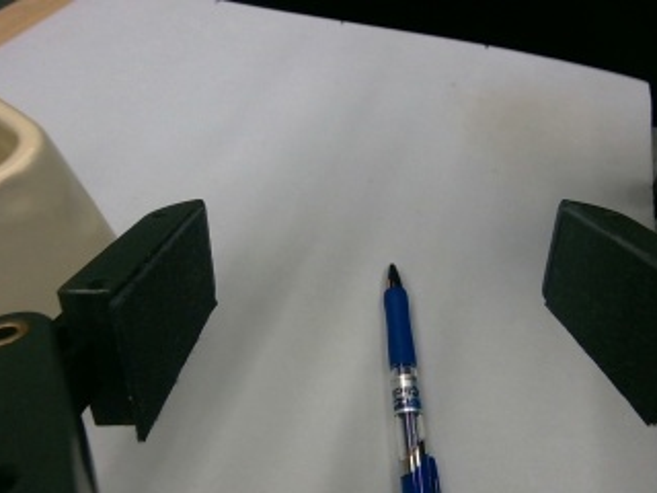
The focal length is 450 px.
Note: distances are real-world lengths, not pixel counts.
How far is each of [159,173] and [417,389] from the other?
0.657 ft

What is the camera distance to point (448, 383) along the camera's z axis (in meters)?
0.190

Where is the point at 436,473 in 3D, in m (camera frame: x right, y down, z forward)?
(0.040, 0.085, 0.164)

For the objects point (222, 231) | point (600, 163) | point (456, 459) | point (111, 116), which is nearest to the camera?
point (456, 459)

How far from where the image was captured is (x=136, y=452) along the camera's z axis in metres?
0.180

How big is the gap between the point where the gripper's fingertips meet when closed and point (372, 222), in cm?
14.0

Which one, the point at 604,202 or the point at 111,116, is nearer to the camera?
the point at 604,202

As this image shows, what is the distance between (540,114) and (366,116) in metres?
0.121

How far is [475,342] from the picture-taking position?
0.201 meters

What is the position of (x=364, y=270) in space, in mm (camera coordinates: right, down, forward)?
(19, 12, 228)

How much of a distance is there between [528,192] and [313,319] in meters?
0.149

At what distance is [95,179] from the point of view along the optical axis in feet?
0.916

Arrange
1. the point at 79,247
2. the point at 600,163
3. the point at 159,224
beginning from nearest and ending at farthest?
the point at 159,224 → the point at 79,247 → the point at 600,163

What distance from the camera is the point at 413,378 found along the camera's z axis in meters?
0.183

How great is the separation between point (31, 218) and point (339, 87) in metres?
0.239

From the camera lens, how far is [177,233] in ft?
0.293

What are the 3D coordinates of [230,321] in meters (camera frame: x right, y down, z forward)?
(-0.046, 0.035, 0.213)

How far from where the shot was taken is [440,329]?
20.6cm

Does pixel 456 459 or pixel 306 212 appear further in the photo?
pixel 306 212

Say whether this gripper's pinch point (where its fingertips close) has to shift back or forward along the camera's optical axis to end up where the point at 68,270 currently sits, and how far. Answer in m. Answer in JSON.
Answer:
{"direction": "forward", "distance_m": 0.043}

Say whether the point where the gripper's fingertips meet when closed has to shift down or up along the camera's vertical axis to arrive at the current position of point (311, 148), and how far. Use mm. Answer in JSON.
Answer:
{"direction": "up", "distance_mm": 57}

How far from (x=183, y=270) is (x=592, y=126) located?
300 mm

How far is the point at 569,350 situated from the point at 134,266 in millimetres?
191

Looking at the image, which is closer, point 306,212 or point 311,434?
point 311,434

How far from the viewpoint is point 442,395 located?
187 millimetres

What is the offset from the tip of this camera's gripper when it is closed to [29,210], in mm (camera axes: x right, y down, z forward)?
(-95, -6, 23)

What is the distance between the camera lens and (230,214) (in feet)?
0.832
